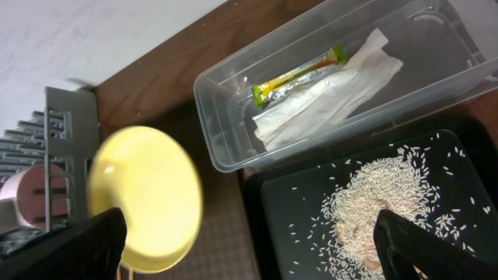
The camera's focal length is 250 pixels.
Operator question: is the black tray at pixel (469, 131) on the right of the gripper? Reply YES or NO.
YES
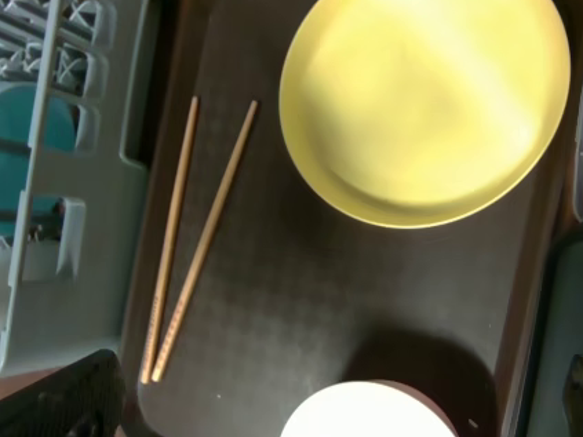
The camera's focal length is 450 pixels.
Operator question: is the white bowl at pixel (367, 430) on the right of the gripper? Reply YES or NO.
YES
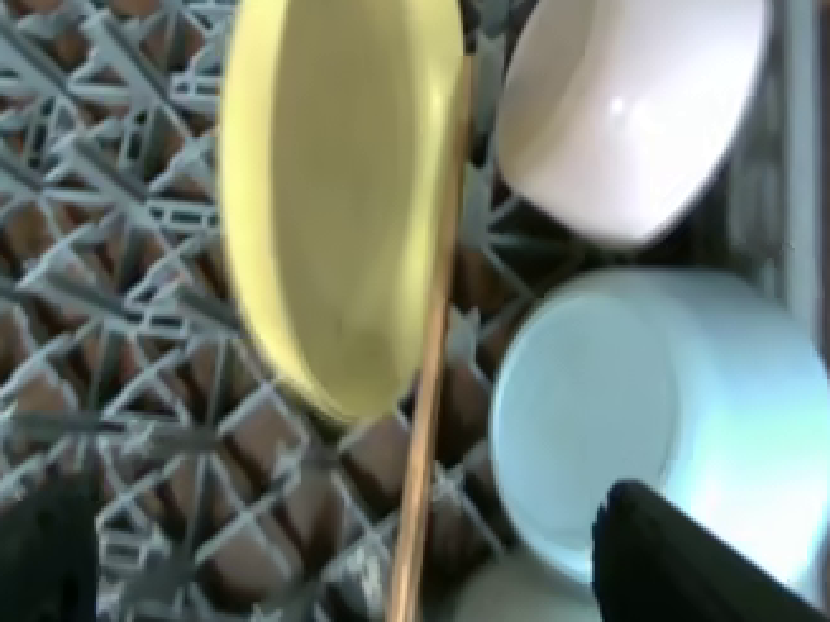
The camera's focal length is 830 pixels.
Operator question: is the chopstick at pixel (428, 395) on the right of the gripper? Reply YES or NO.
YES
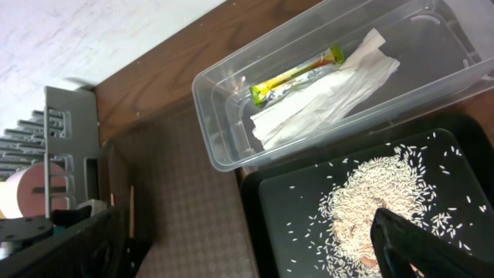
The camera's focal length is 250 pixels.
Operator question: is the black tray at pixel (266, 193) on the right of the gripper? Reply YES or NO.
YES
